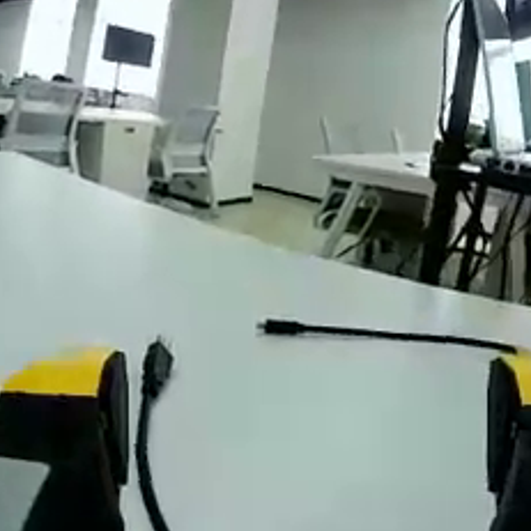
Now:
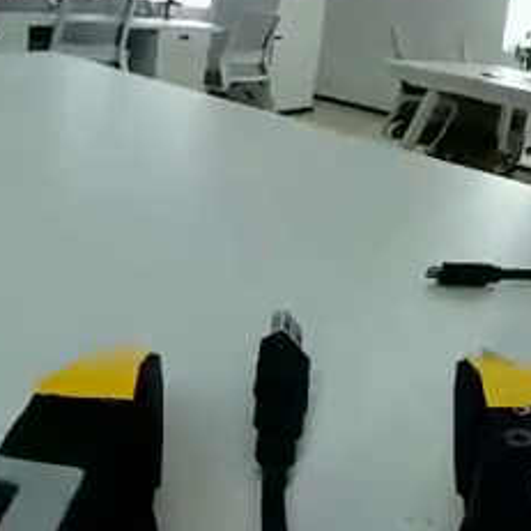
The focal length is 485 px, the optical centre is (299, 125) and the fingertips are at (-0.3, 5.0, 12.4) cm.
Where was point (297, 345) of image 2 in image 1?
[168, 352]
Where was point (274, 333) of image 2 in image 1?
[153, 343]
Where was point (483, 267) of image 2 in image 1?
[292, 323]
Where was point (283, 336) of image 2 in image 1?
[160, 345]
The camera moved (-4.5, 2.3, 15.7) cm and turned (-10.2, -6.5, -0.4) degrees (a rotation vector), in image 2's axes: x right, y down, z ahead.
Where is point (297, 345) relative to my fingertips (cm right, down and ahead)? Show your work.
Same point in image 1: (168, 352)
Lens distortion: too large to triangulate
Depth by eye ~ 13.0 cm
Right of the camera ~ -0.1 cm
Down from the camera ~ 6.4 cm
Offset = (right, down, depth) - fingertips = (-0.1, 6.4, 13.0) - (-0.3, 5.0, 12.4) = (0.2, 1.4, 0.6) cm
Between the fingers? maybe
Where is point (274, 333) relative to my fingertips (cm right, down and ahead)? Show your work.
Same point in image 1: (153, 343)
Lens distortion: too large to triangulate
Depth by eye ~ 13.1 cm
Right of the camera ~ -0.7 cm
Down from the camera ~ 6.0 cm
Offset = (right, down, depth) - fingertips = (-0.7, 6.0, 13.1) - (-0.3, 5.0, 12.4) = (-0.4, 1.0, 0.7) cm
Between the fingers? maybe
